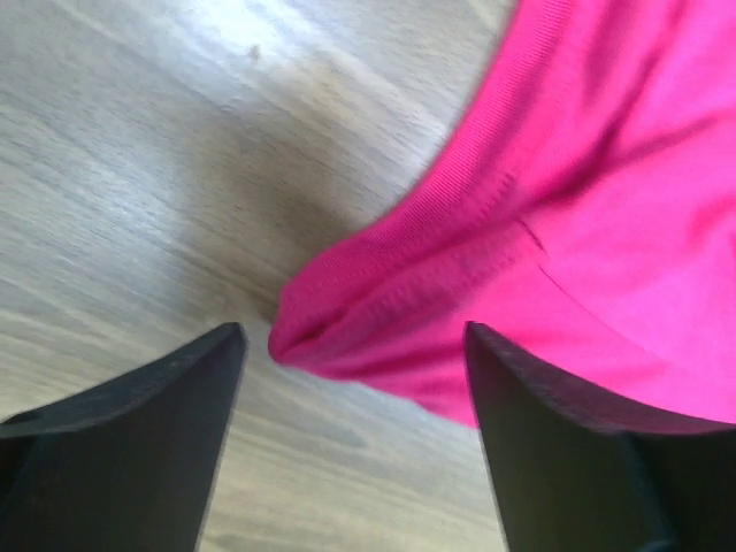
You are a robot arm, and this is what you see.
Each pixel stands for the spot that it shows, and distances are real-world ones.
est. distance the spot at pixel (x=280, y=366) to the spot at pixel (x=181, y=276) = 4.9 cm
estimated depth of the spot at pixel (x=181, y=276) = 15.1 cm
the spot at pixel (x=280, y=366) observed depth = 17.0 cm
viewer distance to the spot at pixel (x=428, y=178) = 15.4 cm
estimated 3D distance, the spot at pixel (x=184, y=493) to the spot at pixel (x=428, y=178) = 11.7 cm
